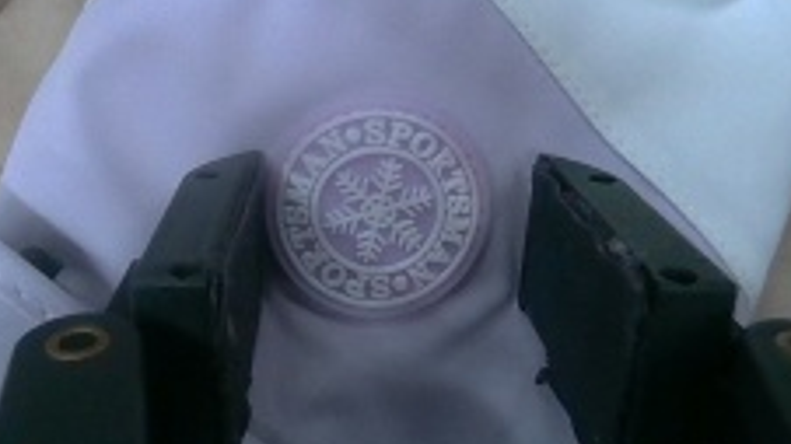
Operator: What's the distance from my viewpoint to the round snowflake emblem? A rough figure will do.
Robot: 0.10 meters
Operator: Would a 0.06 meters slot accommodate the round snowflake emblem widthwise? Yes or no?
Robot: Yes
